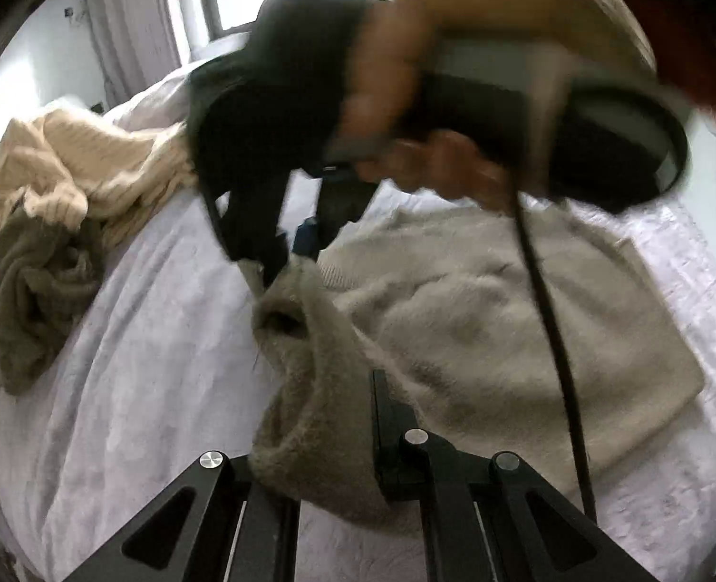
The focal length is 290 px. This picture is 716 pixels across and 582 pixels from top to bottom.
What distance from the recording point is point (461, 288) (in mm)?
228

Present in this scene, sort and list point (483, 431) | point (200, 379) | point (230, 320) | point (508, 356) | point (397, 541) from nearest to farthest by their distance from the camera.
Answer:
1. point (397, 541)
2. point (483, 431)
3. point (508, 356)
4. point (200, 379)
5. point (230, 320)

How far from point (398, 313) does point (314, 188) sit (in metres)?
0.246

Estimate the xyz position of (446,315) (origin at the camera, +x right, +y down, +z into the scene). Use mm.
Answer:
(67, 18, 215)

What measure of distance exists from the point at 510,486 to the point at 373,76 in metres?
0.119

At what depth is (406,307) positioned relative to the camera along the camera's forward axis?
0.742 feet

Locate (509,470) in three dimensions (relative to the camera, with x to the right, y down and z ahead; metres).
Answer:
(0.042, 0.049, 0.062)

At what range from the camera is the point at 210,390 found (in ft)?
0.709

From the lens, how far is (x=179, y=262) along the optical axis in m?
0.326

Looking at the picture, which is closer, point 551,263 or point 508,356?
point 508,356

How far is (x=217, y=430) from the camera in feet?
0.631

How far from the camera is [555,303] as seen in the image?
22.7cm

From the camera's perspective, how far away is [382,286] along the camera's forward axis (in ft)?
0.799

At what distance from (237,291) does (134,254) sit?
22.2cm

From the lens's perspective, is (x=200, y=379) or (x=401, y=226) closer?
(x=200, y=379)

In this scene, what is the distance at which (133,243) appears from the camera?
0.355 meters

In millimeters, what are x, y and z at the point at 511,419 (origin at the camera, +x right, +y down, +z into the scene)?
(102, 85, 161)

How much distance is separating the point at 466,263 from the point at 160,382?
0.309m

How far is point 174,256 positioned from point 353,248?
0.247m

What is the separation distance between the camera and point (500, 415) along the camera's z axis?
0.164m

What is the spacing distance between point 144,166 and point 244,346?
0.409 metres

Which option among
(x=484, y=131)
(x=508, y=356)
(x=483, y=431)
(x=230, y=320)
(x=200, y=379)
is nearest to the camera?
(x=484, y=131)

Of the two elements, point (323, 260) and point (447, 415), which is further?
point (323, 260)
